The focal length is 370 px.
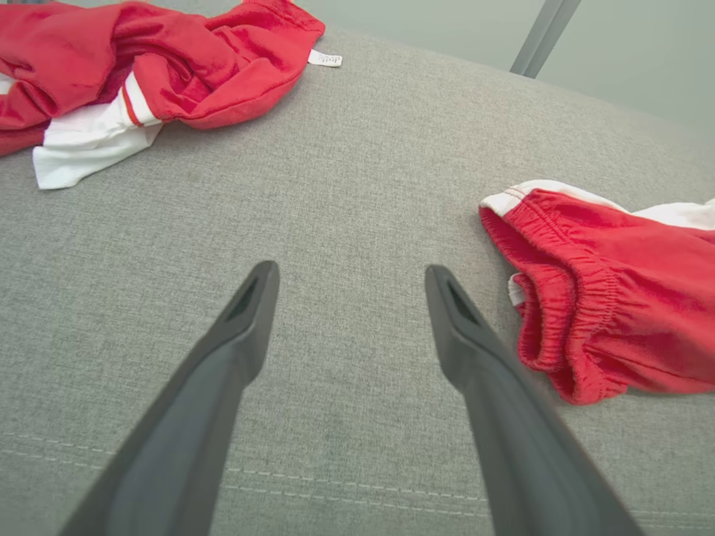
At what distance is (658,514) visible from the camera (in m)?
0.185

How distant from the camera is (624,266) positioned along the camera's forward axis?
17.5 cm

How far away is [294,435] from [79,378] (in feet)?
0.319

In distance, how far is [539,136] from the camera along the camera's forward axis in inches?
12.69

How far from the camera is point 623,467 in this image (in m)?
0.188

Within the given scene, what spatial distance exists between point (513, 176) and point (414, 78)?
5.71 inches

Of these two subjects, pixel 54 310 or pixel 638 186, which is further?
pixel 638 186

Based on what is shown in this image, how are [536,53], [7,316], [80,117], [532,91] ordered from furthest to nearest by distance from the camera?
[536,53] > [532,91] > [80,117] > [7,316]

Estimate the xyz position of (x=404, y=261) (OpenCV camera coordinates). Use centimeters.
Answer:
(2.7, -0.4, 21.2)

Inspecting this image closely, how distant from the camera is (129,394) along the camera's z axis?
0.151 m

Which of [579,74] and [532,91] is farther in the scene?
[579,74]

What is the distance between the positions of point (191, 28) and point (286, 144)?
96mm

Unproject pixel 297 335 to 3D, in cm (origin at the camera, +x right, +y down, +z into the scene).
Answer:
(-3.0, 3.3, 17.8)

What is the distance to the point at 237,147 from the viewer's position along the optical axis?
9.10 inches

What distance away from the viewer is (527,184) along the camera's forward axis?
21.6cm

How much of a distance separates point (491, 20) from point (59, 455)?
0.829m

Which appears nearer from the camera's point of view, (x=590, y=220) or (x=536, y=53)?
(x=590, y=220)

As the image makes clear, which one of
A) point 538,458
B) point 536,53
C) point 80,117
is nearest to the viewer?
point 538,458

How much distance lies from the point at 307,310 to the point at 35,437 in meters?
0.126

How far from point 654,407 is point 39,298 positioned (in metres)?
0.320

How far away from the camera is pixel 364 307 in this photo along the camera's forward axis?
192 millimetres

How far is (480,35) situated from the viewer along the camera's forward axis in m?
0.672

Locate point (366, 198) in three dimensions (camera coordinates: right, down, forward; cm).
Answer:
(0.5, -4.4, 23.1)
